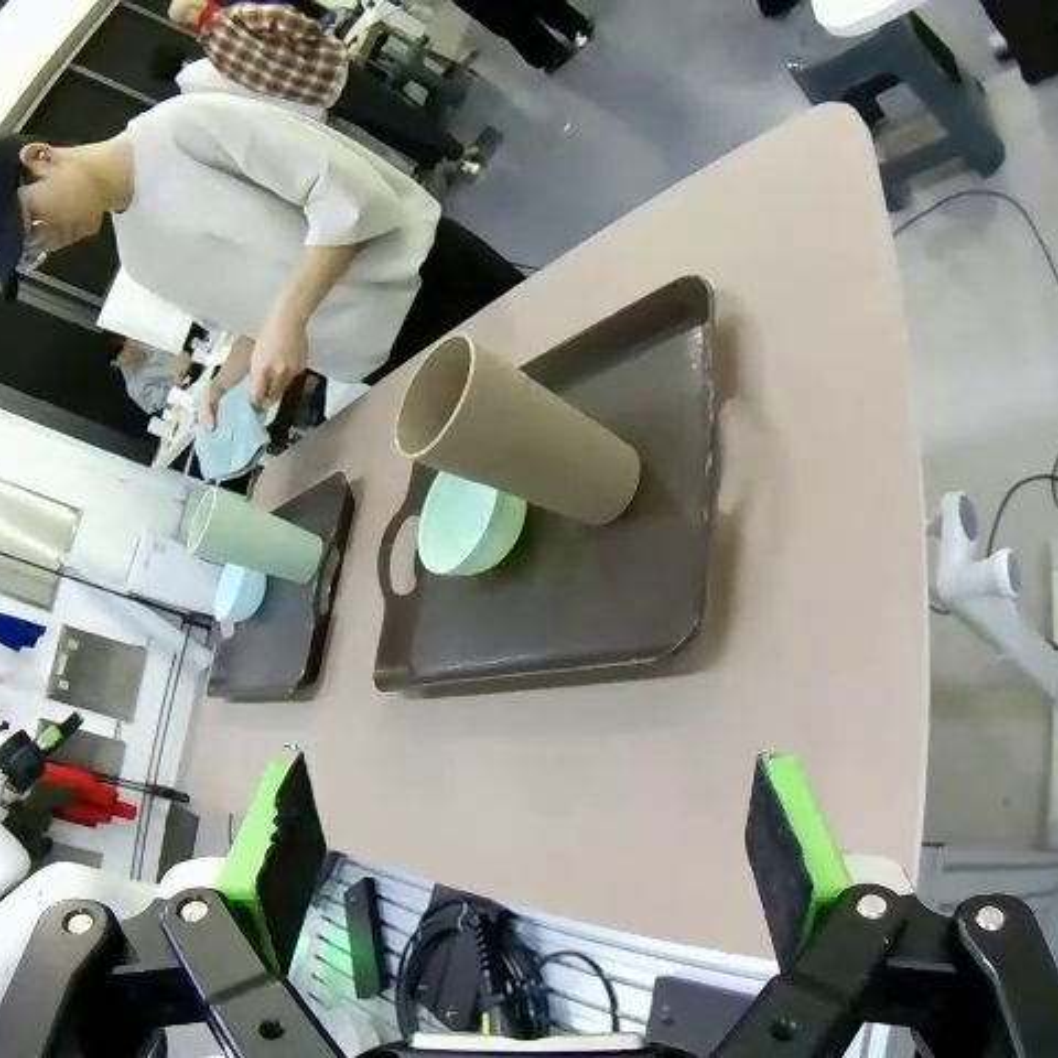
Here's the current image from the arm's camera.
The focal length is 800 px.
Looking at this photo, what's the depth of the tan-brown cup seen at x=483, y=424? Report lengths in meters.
about 0.470 m
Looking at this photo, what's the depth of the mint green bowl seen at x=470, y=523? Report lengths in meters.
about 0.632 m
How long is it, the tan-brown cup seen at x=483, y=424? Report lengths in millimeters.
about 171 mm
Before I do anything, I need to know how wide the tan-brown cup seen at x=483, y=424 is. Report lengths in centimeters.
about 7.0 cm
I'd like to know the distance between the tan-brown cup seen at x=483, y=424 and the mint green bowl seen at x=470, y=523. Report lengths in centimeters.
about 17.2 cm
